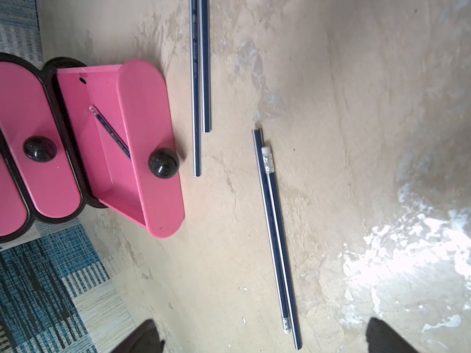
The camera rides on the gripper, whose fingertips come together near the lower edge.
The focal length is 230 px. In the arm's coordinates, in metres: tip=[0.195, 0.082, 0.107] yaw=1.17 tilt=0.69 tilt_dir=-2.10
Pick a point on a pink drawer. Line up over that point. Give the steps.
Pink drawer: pixel (146, 148)
Going straight down, the gripper lands at: (351, 237)
Gap right in the image: about -0.203 m
Gap up in the image: about 0.042 m
Image right, in the arm's axes = (cos(yaw), sin(yaw)) = (cos(1.17), sin(1.17)) = (0.390, 0.921)
Image up, in the arm's axes = (-sin(yaw), cos(yaw)) = (-0.921, 0.390)
Move = gap right * image right + gap up * image up = -0.203 * (0.390, 0.921) + 0.042 * (-0.921, 0.390) = (-0.118, -0.171) m
Goal = tip + move = (0.195, 0.082) + (-0.118, -0.171) = (0.077, -0.089) m
Distance to move = sqrt((-0.118)^2 + (-0.171)^2) = 0.208 m
Lined up already (within 0.02 m)? 0.208 >= 0.02, so no
